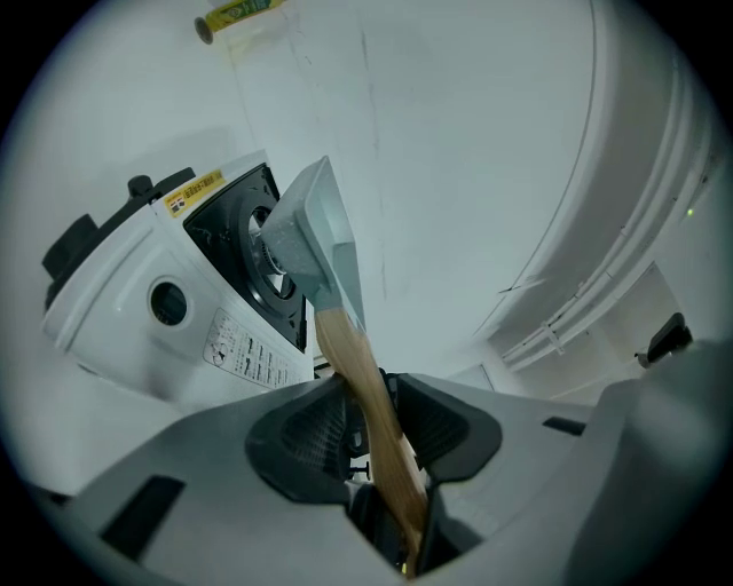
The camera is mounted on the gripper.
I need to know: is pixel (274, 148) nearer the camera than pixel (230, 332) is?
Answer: No.
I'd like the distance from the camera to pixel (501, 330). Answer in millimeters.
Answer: 2170 millimeters.
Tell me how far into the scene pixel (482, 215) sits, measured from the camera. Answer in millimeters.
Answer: 632 millimeters.
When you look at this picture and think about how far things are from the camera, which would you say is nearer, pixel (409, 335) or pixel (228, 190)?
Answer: Pixel (228, 190).
